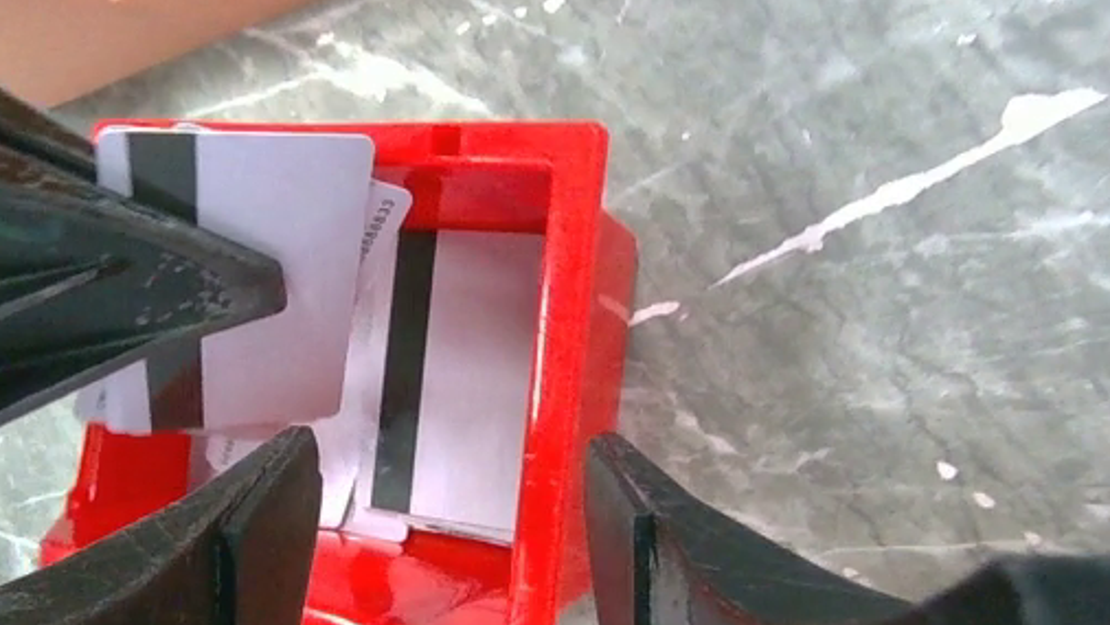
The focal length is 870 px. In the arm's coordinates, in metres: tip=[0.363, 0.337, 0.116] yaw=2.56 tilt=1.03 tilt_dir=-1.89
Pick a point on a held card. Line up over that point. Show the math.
Held card: at (281, 237)
Spot straight below the gripper: (525, 435)
Offset right in the picture ≈ -0.052 m
Offset up in the picture ≈ 0.042 m
Picture right, in the arm's axes = (cos(yaw), sin(yaw)) = (cos(2.56), sin(2.56)) = (-0.836, 0.549)
Picture up, in the arm's axes = (-sin(yaw), cos(yaw)) = (-0.549, -0.836)
Move = offset right × picture right + offset up × picture up = -0.052 × (-0.836, 0.549) + 0.042 × (-0.549, -0.836) = (0.020, -0.064) m
New position = tip + move = (0.363, 0.337) + (0.020, -0.064) = (0.383, 0.273) m
Length of the move = √(0.020² + (-0.064)²) = 0.067 m
Already lined up (within 0.02 m)? 0.067 ≥ 0.02, so no
